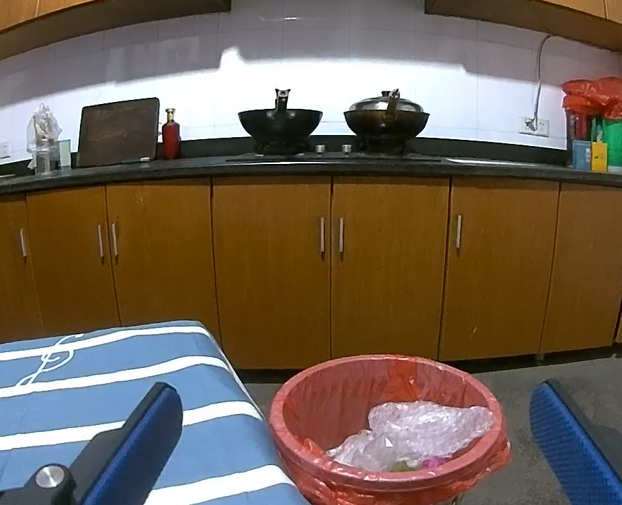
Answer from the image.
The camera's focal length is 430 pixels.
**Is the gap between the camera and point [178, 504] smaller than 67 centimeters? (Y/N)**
Y.

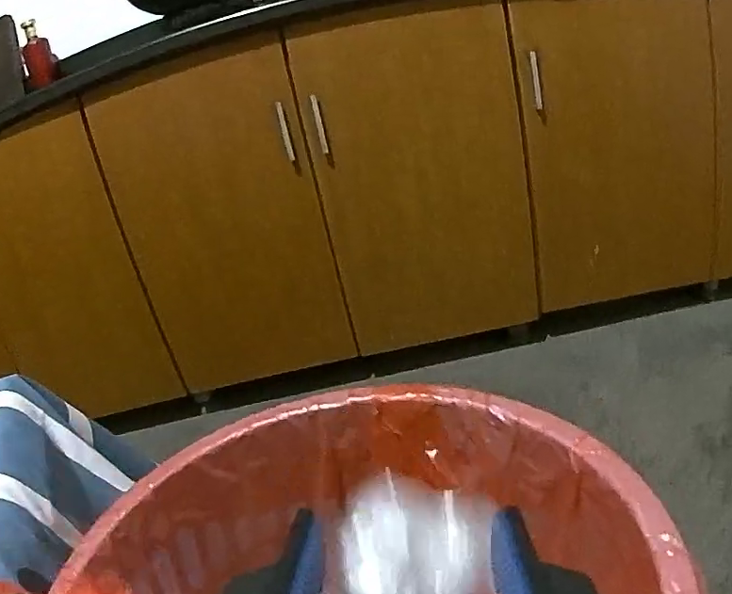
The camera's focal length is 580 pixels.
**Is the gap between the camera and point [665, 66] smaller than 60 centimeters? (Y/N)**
N.

